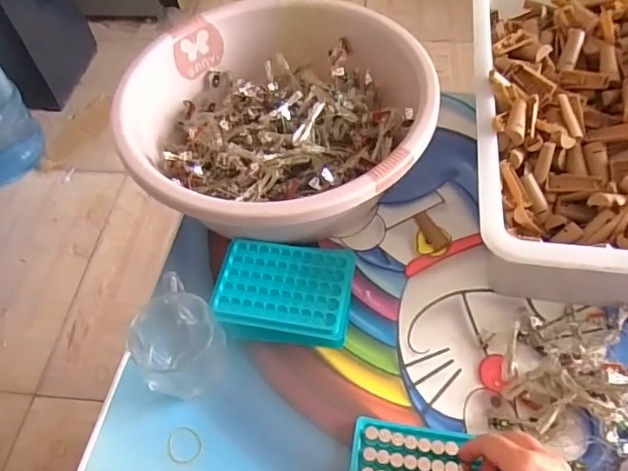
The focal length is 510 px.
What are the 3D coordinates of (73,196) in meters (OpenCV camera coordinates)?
(-0.617, -0.099, 1.305)

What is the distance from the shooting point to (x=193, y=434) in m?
0.456

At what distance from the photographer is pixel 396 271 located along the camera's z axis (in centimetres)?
54.3

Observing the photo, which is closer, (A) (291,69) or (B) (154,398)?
(B) (154,398)

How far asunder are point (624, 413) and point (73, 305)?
107.0 cm

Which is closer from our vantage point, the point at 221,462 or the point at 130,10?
the point at 221,462

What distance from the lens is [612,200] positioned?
1.479ft

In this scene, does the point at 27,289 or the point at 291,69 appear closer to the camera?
the point at 291,69

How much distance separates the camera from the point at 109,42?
5.343 ft

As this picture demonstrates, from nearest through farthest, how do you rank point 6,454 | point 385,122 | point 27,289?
1. point 385,122
2. point 6,454
3. point 27,289

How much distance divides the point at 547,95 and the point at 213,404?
0.452 metres

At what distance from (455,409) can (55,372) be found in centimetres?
86.5

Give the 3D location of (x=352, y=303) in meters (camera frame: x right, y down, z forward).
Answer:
(0.039, 0.070, 0.525)

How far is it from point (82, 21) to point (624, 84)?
5.211 ft

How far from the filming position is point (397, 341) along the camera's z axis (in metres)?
0.501

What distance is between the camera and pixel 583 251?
1.388 ft

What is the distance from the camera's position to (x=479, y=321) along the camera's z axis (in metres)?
0.507

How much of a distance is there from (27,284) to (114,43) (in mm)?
866

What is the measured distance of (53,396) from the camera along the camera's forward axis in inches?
39.70

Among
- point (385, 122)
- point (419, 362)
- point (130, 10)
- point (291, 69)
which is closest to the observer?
point (419, 362)

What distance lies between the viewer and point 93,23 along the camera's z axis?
1626 mm

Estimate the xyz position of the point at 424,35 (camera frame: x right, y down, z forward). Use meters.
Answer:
(0.355, -0.644, 1.628)

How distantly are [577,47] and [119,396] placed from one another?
1.973ft
